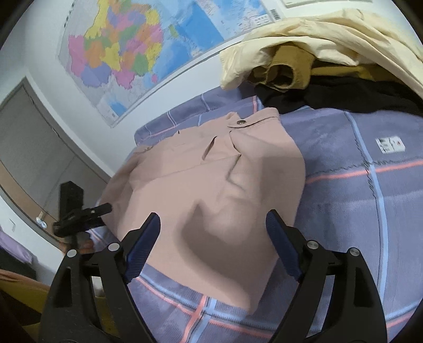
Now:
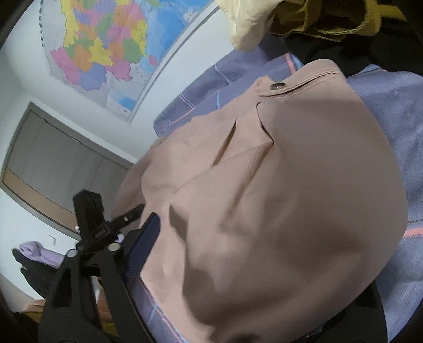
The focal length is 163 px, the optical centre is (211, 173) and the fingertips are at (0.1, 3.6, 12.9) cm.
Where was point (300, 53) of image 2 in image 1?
[262, 96]
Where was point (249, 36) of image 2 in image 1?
[232, 82]
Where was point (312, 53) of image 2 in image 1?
[269, 98]
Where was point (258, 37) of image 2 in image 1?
[238, 83]
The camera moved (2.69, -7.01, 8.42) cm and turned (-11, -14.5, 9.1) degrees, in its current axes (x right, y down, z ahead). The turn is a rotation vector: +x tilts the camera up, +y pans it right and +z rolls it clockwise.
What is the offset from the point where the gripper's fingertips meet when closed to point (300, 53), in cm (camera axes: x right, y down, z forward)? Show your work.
In image 1: (262, 96)
Lens distortion: too large to triangulate
Depth ≈ 14.0 cm
Right of the camera ≈ 11.2 cm
Down from the camera ≈ -15.2 cm
Offset = (right, down, depth) − fingertips = (11.2, -15.2, 14.0) − (0.1, 3.6, 12.9) = (11.1, -18.8, 1.1) cm
Between the fingers? no
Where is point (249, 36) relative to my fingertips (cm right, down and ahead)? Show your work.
In image 1: (232, 82)
Lens distortion: too large to triangulate
Depth ≈ 14.4 cm
Right of the camera ≈ 4.7 cm
Down from the camera ≈ -17.0 cm
Offset = (right, down, depth) − fingertips = (4.7, -17.0, 14.4) − (0.1, 3.6, 12.9) = (4.6, -20.6, 1.5) cm
Between the fingers? no
